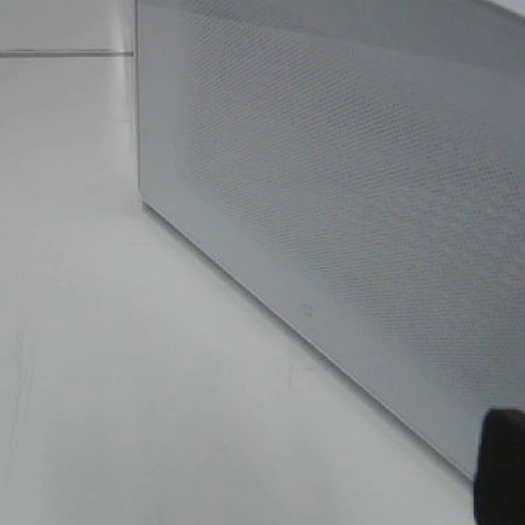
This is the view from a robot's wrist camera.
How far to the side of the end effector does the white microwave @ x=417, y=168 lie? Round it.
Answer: 11 cm right.
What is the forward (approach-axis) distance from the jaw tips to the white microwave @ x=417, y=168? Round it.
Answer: 23 cm.
